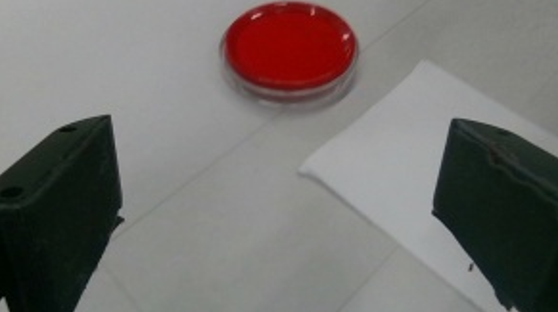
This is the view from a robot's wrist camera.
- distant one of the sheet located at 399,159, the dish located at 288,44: the dish
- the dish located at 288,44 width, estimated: 76 mm
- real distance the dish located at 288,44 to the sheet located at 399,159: 92 mm
